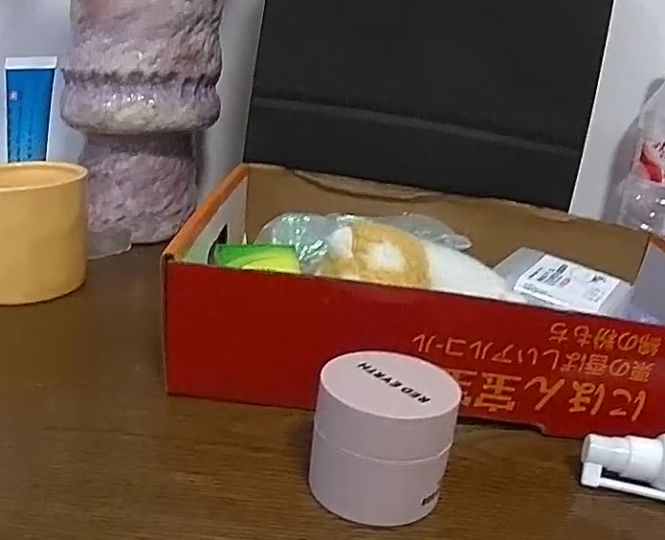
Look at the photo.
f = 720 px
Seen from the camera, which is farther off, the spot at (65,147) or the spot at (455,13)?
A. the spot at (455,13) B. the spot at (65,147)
B
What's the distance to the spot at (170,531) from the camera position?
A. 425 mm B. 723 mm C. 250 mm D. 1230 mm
C
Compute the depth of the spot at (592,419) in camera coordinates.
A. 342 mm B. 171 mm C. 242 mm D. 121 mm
A
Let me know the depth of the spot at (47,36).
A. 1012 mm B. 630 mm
B
